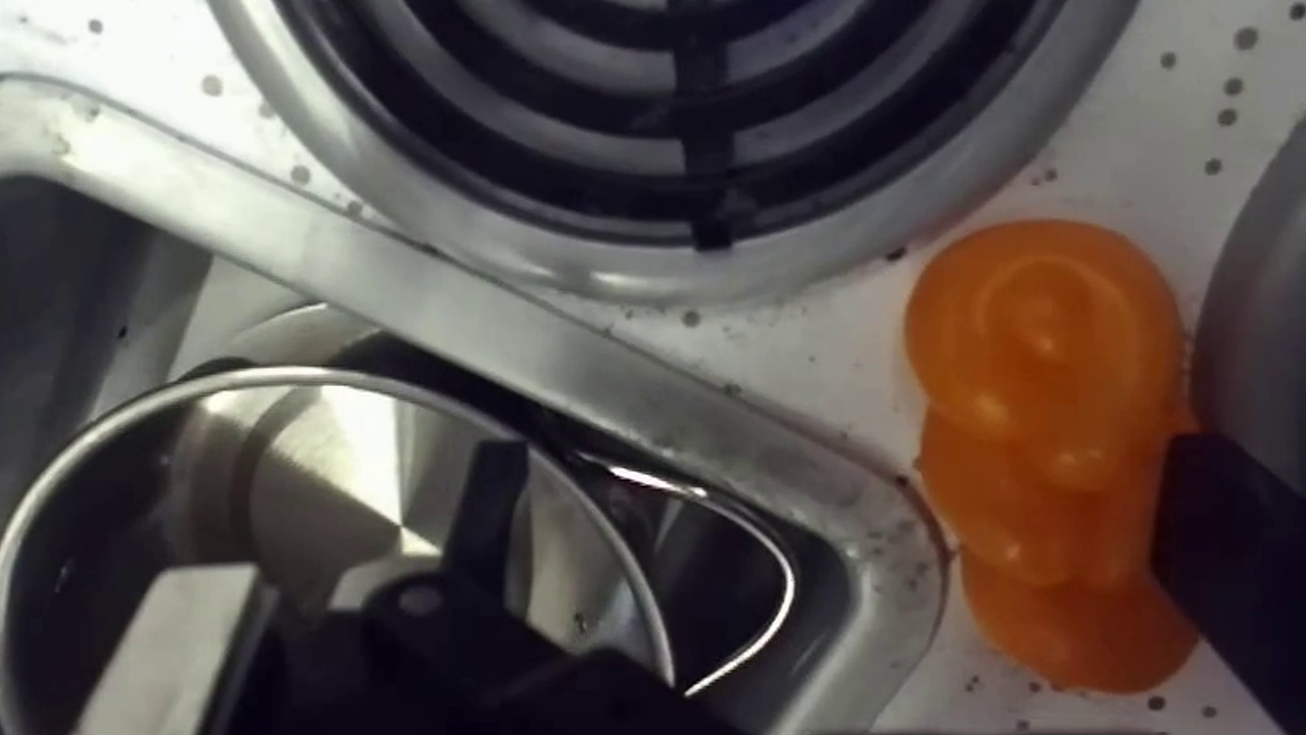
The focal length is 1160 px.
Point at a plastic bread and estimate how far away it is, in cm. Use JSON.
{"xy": [1040, 446], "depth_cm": 15.7}
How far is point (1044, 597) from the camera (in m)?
0.169
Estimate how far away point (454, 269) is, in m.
0.175
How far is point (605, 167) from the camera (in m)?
0.162
